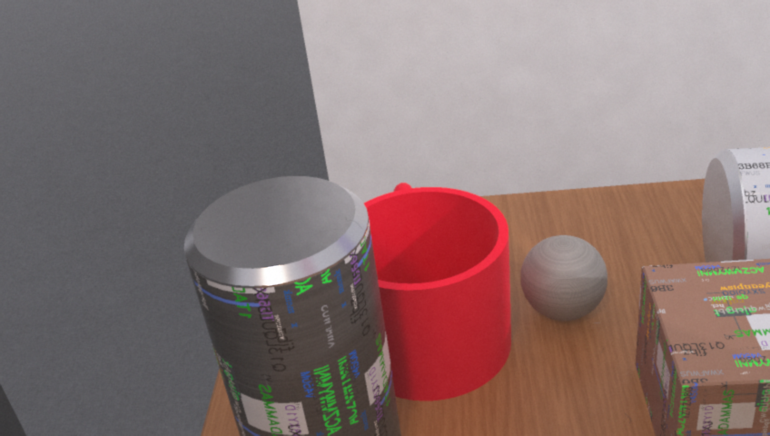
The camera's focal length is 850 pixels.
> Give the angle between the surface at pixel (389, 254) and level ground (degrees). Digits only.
89
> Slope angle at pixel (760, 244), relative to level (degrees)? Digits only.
70
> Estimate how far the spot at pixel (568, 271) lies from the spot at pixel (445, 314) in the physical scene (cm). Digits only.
7.2
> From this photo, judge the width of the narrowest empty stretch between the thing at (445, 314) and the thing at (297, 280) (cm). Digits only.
0.7
